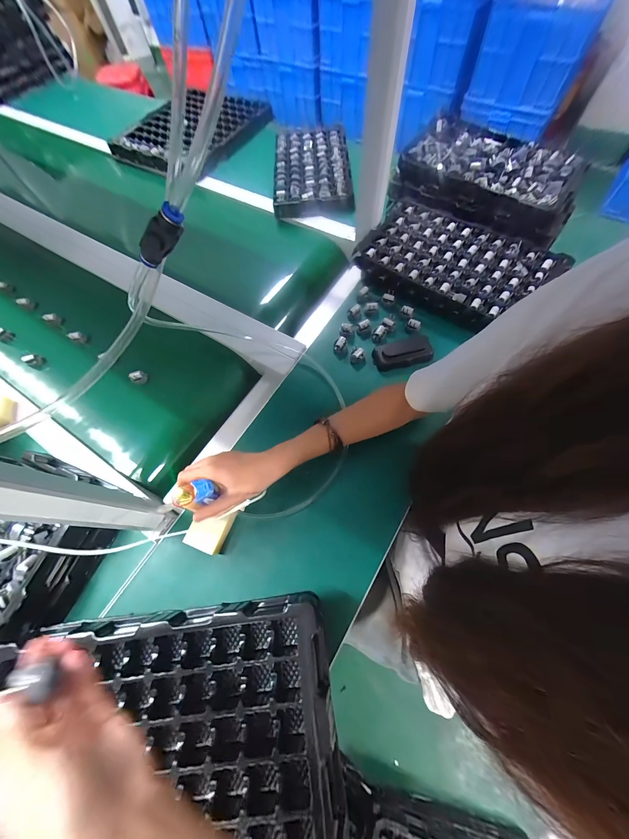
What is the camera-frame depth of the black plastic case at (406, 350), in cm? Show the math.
Edge pixels: (373, 361), (432, 346)
Real size across the view ≈ 11.4 cm
Size in the image = √((432 − 373)² + (361 − 346)²) = 61 px
Focal length ≈ 290 px
Distance = focal length × real size ÷ size in the image = 290 × 11.4 ÷ 61 = 54.2 cm
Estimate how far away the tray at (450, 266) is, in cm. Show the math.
Edge pixels: (354, 252), (573, 263)
Real size across the view ≈ 45.0 cm
Size in the image = √((573 − 354)² + (263 − 252)²) = 219 px
Distance = focal length × real size ÷ size in the image = 290 × 45.0 ÷ 219 = 59.6 cm
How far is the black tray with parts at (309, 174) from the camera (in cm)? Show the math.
Edge pixels: (313, 129), (313, 217)
Real size across the view ≈ 23.9 cm
Size in the image = 217 − 129 = 88 px
Distance = focal length × real size ÷ size in the image = 290 × 23.9 ÷ 88 = 78.8 cm
